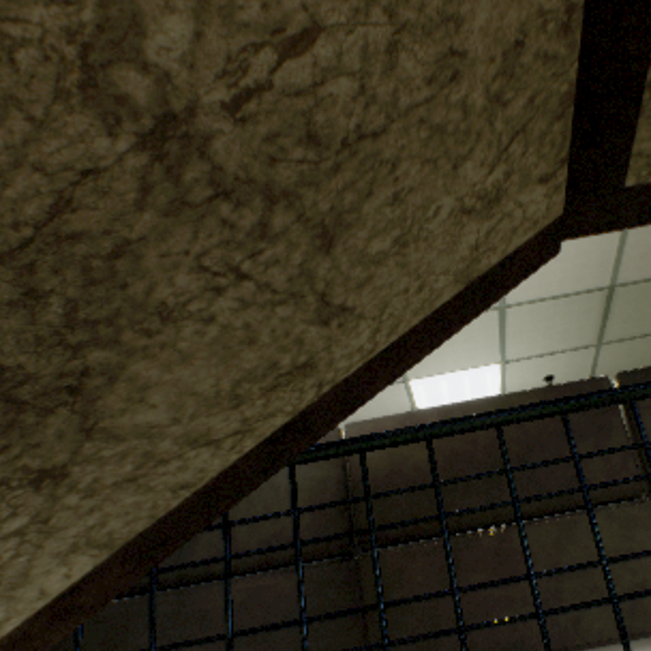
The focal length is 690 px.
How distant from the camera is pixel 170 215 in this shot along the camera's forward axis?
144 centimetres

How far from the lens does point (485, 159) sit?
1.89 m

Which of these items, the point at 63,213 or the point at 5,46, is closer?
the point at 5,46

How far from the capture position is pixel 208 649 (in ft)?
7.55

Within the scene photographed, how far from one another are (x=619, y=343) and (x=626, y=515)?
4878mm

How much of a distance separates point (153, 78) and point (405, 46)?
536 millimetres

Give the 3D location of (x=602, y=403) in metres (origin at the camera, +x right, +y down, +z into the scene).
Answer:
(1.00, 0.28, 2.32)

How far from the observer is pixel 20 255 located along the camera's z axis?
1323mm

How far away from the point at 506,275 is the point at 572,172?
41 cm

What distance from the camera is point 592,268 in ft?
18.2

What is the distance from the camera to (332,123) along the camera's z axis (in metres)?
1.52

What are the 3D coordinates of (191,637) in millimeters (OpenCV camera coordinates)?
(-437, 1057, 2341)

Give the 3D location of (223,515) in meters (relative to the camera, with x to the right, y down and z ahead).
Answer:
(-0.34, 0.67, 2.46)

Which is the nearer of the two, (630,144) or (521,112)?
(521,112)

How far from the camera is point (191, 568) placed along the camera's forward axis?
8.18ft

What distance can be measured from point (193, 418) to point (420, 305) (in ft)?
2.52

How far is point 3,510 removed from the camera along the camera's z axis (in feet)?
5.56

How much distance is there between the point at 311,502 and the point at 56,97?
5.53ft

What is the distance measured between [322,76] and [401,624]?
5.48ft

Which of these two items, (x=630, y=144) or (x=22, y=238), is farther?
(x=630, y=144)

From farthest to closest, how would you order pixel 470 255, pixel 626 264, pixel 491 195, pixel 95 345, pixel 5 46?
1. pixel 626 264
2. pixel 470 255
3. pixel 491 195
4. pixel 95 345
5. pixel 5 46

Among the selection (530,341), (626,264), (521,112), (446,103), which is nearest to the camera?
(446,103)

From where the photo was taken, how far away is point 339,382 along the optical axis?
218 cm
